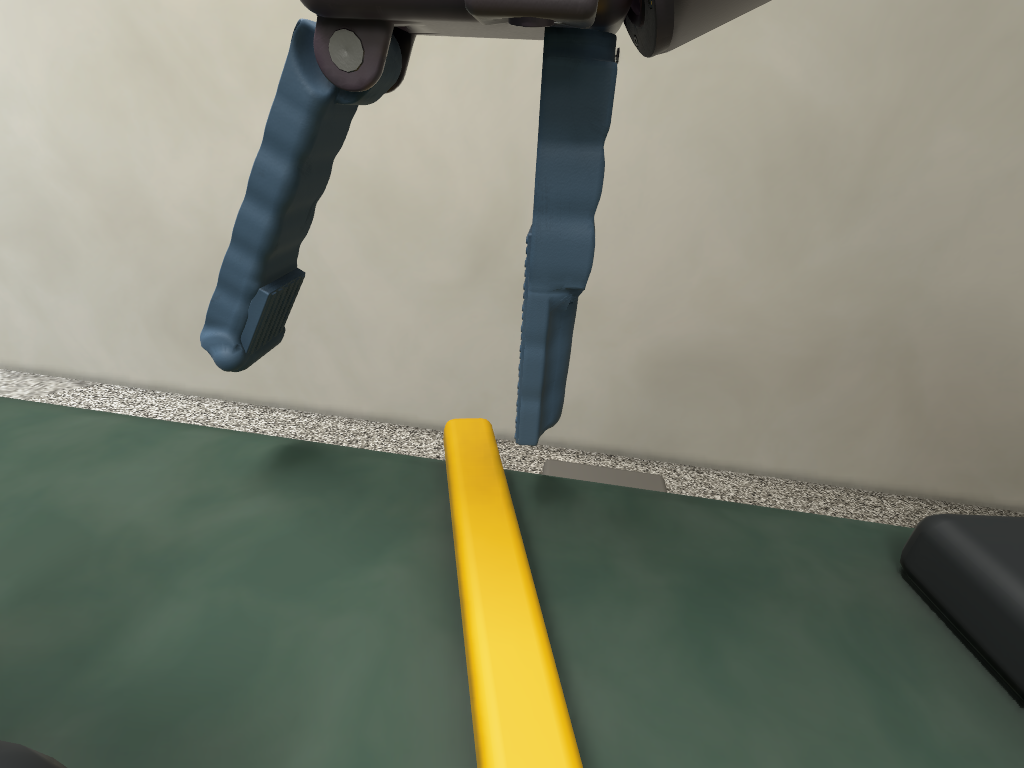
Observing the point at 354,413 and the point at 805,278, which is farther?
the point at 354,413

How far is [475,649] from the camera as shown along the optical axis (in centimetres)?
14.8

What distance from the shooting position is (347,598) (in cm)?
17.8

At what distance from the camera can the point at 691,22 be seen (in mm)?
144

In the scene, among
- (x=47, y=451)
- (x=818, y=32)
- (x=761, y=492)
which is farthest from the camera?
(x=761, y=492)

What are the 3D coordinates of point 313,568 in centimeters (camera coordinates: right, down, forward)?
(-7.6, 7.0, 18.9)

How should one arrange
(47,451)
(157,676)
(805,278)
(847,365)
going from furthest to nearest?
(847,365) → (805,278) → (47,451) → (157,676)

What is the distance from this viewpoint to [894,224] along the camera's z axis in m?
1.20

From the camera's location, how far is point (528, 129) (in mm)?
1197

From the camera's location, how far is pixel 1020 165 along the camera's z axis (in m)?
1.12

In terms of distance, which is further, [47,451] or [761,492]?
[761,492]

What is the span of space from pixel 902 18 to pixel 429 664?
58.01 inches

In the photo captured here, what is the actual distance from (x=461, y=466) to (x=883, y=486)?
1.77 m

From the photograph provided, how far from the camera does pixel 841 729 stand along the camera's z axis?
6.01 inches

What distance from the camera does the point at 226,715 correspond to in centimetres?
14.1

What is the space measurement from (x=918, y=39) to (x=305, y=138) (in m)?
1.42

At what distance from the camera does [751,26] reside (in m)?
1.06

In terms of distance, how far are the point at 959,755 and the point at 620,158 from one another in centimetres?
125.0

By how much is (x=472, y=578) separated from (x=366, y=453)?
0.370 feet

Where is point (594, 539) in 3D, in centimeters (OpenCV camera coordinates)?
(3.6, 6.8, 21.5)

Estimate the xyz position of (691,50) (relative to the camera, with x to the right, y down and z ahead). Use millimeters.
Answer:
(396, -736, 1091)

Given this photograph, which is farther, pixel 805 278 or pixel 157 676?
pixel 805 278

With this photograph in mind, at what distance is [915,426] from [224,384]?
212.6 centimetres
